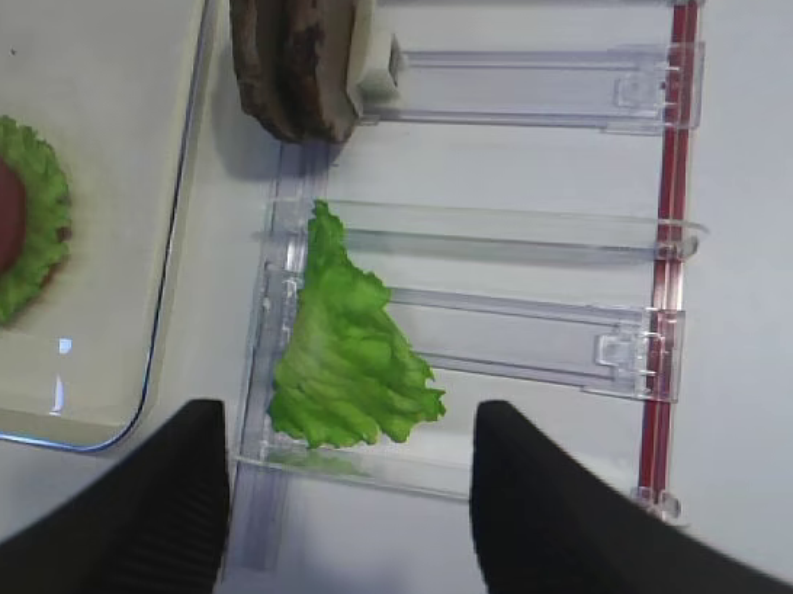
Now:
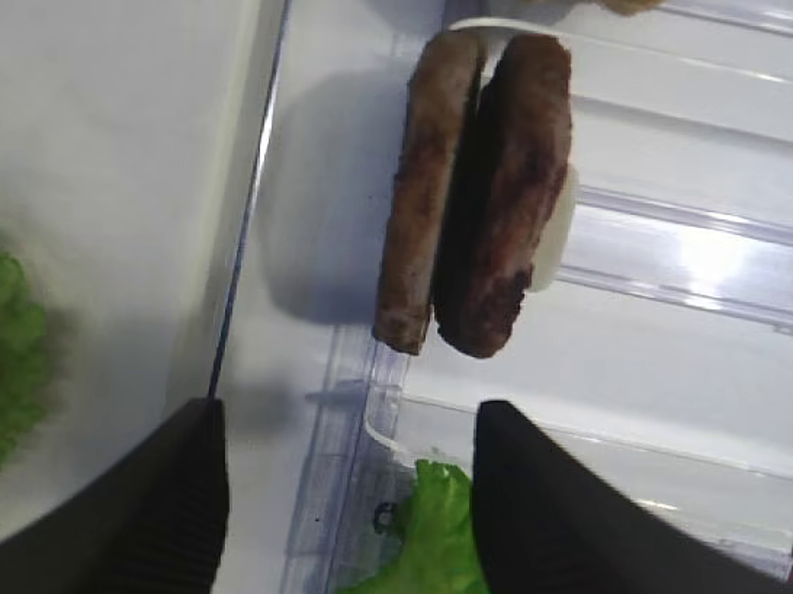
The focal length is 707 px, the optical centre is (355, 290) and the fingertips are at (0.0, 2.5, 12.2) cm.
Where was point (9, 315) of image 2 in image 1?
[44, 182]
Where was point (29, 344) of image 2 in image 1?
[57, 199]
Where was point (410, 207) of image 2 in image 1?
out of view
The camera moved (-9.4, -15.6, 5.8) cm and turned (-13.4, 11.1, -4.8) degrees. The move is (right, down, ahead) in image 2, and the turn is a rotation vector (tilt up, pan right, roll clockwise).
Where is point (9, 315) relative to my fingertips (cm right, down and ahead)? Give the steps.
In image 1: (44, 182)
Lens distortion: small
Without the rotation = (44, 182) rotated by (13.4, -11.1, 4.8) degrees = (-150, -60)
Shift in y = -60 - 315 = -375 px
Pixels from centre = -60 - 290 = -350 px
Depth = (focal length · move down - pixels from centre · move ahead) / shift = (707 · (-15.6) - (-350) · 5.8) / (-375) = (-11029.2 - (-2030)) / (-375) = -8999.2 / (-375) = 24.0 cm
Right of the camera = (x - centre x) · depth / focal length = (9 - 355) · 24.0 / 707 = -11.7 cm
Down from the camera = (y - centre y) · depth / focal length = (315 - 290) · 24.0 / 707 = 0.8 cm
From the fingertips = (right, down, depth) - fingertips = (-11.7, 0.8, 24.0) - (0.0, 2.5, 12.2) = (-11.7, -1.7, 11.8) cm
Would closing now pinch that exact spot? no
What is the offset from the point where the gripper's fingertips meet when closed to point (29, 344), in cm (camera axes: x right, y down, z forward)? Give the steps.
In image 1: (57, 199)
Lens distortion: small
Without the rotation = (57, 199) rotated by (13.4, -11.1, 4.8) degrees = (-132, -36)
Shift in y = -36 - 344 = -380 px
Pixels from centre = -36 - 290 = -326 px
Depth = (focal length · move down - pixels from centre · move ahead) / shift = (707 · (-15.6) - (-326) · 5.8) / (-380) = (-11029.2 - (-1890.8)) / (-380) = -9138.4 / (-380) = 24.0 cm
Right of the camera ≈ -10.9 cm
Down from the camera ≈ 1.8 cm
From the fingertips = (right, down, depth) - fingertips = (-10.9, 1.8, 24.0) - (0.0, 2.5, 12.2) = (-10.9, -0.7, 11.8) cm
Would closing now pinch that exact spot? no
